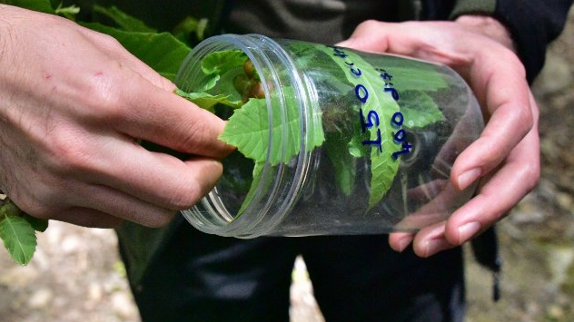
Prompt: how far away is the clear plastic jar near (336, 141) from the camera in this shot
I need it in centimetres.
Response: 45.0 centimetres.

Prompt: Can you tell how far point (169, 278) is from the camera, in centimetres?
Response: 57.2 centimetres.

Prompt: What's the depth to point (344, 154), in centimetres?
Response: 45.6 centimetres.

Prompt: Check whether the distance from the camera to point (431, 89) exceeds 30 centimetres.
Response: Yep.

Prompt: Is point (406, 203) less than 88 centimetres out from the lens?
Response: Yep.

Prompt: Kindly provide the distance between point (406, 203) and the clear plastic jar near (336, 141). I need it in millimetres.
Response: 79 millimetres.

